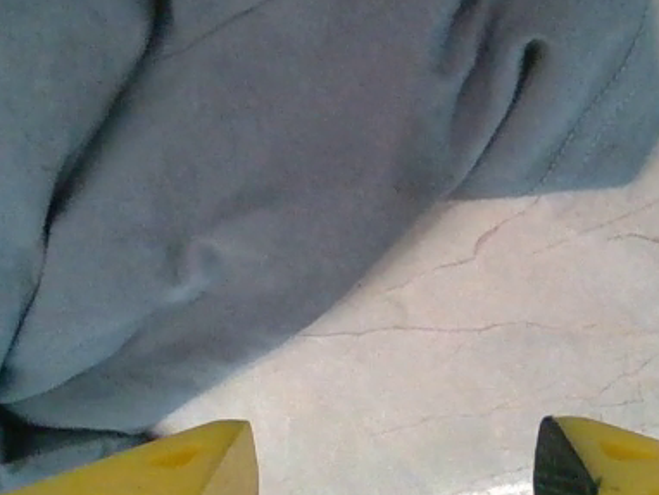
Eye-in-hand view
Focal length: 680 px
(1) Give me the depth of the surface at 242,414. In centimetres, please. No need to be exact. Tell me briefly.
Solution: 25 centimetres.
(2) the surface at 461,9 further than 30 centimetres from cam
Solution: No
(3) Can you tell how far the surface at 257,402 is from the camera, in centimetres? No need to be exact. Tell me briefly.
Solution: 25 centimetres.
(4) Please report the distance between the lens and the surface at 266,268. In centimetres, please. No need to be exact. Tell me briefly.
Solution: It's roughly 21 centimetres from the lens.
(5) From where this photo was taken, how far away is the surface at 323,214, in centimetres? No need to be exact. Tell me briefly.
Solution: I'd estimate 20 centimetres.
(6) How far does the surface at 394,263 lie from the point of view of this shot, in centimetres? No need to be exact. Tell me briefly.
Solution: It's roughly 20 centimetres from the lens.
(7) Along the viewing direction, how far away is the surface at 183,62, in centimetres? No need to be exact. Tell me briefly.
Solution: Maybe 20 centimetres.
